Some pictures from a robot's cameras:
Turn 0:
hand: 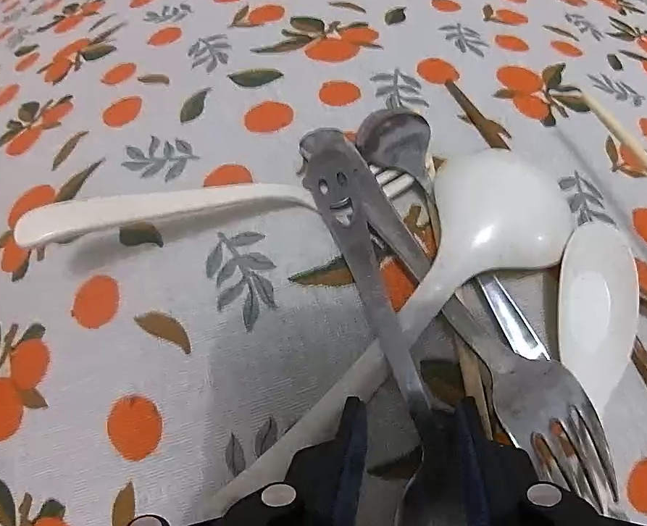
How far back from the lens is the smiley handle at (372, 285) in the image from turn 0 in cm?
Roughly 14.4 cm.
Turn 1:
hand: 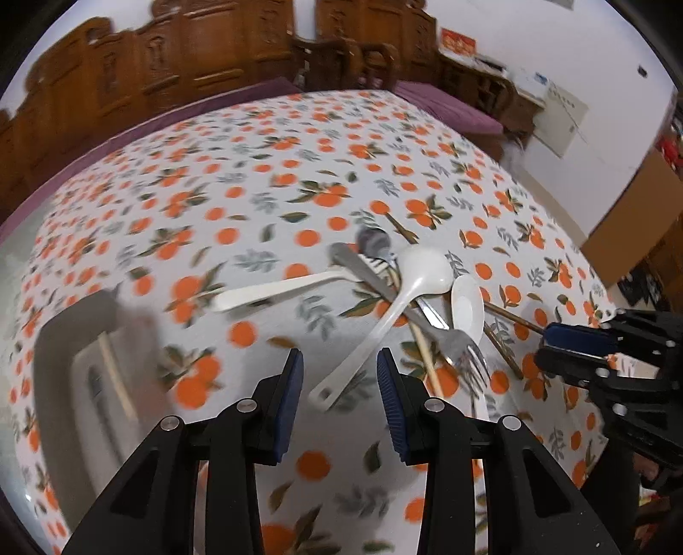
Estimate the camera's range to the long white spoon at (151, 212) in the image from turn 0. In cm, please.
Roughly 14.8 cm.
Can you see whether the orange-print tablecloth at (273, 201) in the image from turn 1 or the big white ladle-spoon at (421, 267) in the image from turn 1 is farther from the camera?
The orange-print tablecloth.
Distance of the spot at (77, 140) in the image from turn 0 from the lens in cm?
Roughly 19.3 cm.
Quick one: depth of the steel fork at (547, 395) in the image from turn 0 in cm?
Roughly 10.5 cm.
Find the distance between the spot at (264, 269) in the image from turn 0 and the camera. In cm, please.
Roughly 15.3 cm.
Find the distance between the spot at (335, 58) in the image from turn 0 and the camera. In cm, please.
Roughly 21.1 cm.
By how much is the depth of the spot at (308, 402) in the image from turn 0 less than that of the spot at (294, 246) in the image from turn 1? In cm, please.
10.0 cm.
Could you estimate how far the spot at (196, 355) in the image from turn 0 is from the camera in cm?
Roughly 13.9 cm.
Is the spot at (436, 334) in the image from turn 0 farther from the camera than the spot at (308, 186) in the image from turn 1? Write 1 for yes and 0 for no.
0
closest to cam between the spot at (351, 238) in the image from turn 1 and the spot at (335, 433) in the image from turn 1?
The spot at (335, 433) in the image from turn 1.
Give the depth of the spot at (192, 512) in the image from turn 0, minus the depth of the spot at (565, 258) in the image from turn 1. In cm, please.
-15.7 cm.
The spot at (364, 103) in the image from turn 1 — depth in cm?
Roughly 45.8 cm.
